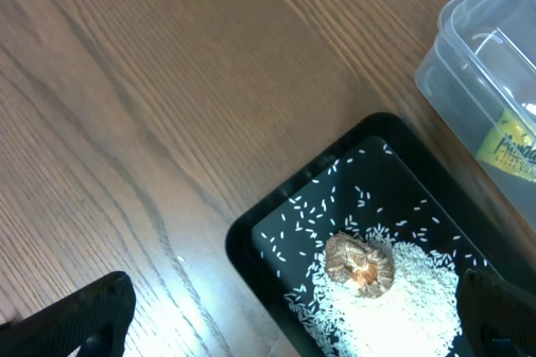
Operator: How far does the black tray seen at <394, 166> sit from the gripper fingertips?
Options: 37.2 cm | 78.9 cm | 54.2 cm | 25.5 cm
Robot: 25.5 cm
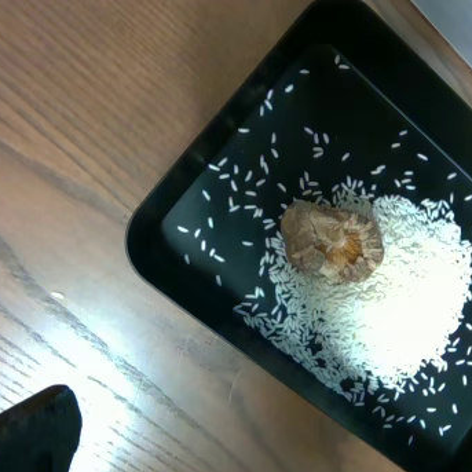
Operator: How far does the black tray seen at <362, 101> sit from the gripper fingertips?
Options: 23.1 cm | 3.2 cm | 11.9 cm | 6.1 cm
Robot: 23.1 cm
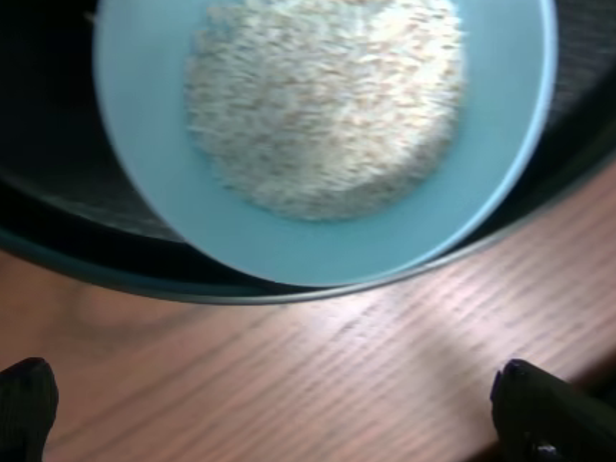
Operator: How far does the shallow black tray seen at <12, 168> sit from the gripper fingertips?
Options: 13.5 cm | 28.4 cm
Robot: 13.5 cm
